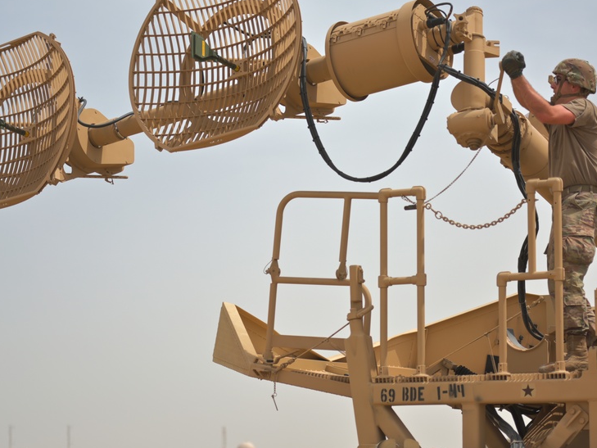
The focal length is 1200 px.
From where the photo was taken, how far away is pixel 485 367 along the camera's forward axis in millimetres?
10858

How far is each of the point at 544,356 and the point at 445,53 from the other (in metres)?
2.74

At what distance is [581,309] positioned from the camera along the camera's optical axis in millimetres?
8701

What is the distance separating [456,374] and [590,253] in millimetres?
1535

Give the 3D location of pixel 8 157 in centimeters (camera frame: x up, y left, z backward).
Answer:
(64, 281, -1166)

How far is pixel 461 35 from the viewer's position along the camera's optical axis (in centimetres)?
927

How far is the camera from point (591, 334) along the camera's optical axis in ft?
29.7

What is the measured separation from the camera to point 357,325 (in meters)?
9.29

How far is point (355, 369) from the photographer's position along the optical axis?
9172mm

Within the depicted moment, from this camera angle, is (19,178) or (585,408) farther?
(19,178)

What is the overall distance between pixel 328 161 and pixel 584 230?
2047 mm

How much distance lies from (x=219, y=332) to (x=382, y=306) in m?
2.02

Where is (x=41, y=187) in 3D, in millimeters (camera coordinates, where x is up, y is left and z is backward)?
(342, 2383, -11139)

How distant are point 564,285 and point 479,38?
6.75 feet

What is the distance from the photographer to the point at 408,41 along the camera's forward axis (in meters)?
9.23

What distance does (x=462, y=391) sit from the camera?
8.64 meters

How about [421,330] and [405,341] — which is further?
[405,341]

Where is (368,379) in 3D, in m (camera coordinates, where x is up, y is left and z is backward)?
(-1.17, -0.53, -9.09)

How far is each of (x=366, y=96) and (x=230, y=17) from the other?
133 cm

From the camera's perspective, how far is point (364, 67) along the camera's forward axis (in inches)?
378

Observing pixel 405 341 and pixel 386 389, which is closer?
pixel 386 389
